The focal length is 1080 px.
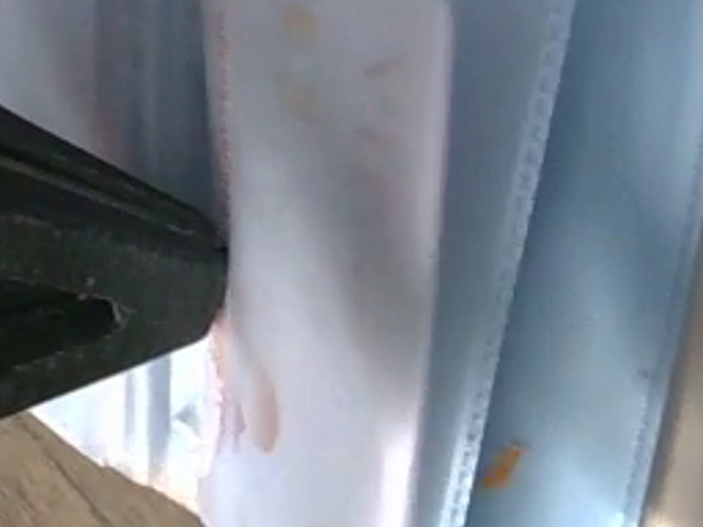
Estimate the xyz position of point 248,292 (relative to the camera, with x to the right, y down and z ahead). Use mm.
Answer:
(-13, 4, 135)

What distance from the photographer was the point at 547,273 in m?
0.110

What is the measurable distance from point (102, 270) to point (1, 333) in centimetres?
2.0

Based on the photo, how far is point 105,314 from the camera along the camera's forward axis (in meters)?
0.135

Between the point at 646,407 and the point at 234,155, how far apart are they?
0.055 metres

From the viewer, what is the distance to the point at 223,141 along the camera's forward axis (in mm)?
135

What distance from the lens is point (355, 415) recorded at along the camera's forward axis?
4.74 inches

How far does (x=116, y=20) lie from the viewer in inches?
5.43

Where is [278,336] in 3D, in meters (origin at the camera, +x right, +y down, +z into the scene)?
(-0.009, 0.009, 0.131)

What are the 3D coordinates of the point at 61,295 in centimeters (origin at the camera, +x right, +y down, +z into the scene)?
(-3.8, 0.4, 13.7)

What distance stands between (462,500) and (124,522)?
92 millimetres

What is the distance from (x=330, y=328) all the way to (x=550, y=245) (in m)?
0.026

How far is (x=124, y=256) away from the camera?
12.5 centimetres

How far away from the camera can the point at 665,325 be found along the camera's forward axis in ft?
0.344

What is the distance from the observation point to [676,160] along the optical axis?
99 mm

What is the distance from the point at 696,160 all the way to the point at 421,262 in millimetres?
25

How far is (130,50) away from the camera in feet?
0.456
